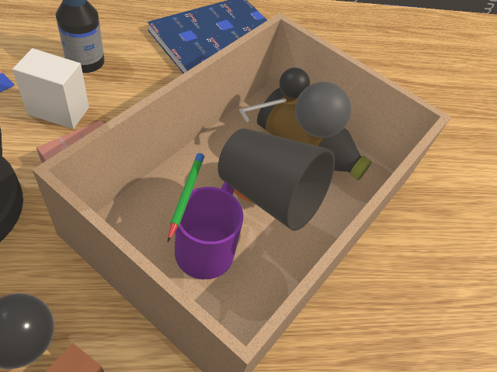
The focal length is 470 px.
### Looking at this photo, would you say the spot at (336, 45) is nearer to the camera than the cup @ (278, 174)? Write 1 for yes and 0 for no.
0

### Camera distance of the ball @ (23, 329), in millimetres?
~404 mm

### If I drew a straight line from the cup @ (278, 174) to the hex key @ (259, 106), how long would it be, in millimetres?
~191 mm

### Tell me how far into the scene the book @ (203, 31) sits, measured from the camera. Answer in millimetres.
~748 mm

### Is it the hex key @ (259, 106) or the spot at (333, 251) that's farther from the camera?
the hex key @ (259, 106)

### Say how far the book @ (203, 31) is from the ball @ (23, 329). Answer in millimetres.
~521 mm

